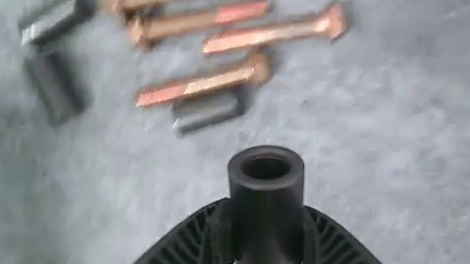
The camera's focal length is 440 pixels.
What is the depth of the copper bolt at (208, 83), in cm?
24.3
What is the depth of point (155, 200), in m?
0.255
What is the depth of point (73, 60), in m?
0.247
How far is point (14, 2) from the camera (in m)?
0.244
